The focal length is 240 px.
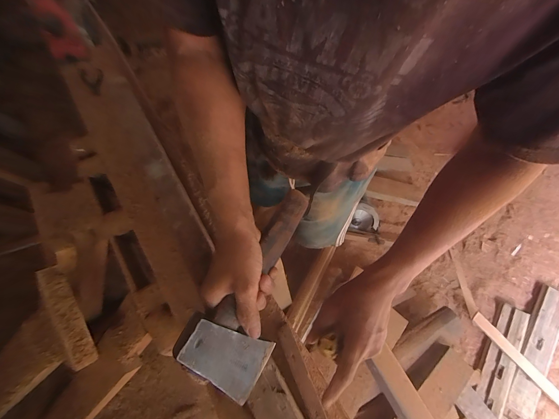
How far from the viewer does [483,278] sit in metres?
1.170

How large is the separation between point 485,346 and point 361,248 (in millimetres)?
640

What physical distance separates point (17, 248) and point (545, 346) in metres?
2.257

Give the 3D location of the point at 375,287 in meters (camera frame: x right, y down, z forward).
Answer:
(0.126, 0.103, 0.321)

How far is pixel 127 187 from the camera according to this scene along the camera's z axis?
536mm

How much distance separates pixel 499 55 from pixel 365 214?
1138 mm

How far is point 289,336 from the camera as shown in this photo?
397mm

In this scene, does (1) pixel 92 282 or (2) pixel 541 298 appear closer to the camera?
(1) pixel 92 282

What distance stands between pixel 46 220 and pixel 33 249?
2.699ft

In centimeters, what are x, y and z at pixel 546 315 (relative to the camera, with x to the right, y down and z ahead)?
(117.8, 46.7, 107.3)

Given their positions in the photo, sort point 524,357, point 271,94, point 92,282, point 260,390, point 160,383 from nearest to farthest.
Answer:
point 271,94
point 260,390
point 92,282
point 160,383
point 524,357

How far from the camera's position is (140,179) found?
536mm

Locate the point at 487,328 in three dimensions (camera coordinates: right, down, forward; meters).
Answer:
(0.888, 0.510, 1.041)

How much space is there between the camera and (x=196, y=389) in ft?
2.856

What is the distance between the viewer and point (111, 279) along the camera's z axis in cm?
92.8

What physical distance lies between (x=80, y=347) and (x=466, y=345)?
1368 mm

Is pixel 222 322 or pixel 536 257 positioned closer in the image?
pixel 222 322

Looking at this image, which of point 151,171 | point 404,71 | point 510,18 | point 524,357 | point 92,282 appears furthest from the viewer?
point 524,357

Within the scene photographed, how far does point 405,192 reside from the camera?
1.447 metres

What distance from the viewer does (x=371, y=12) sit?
17.3cm

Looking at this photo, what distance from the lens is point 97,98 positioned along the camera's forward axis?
0.624 metres

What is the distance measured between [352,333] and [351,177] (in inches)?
11.56

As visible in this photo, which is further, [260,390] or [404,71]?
[260,390]
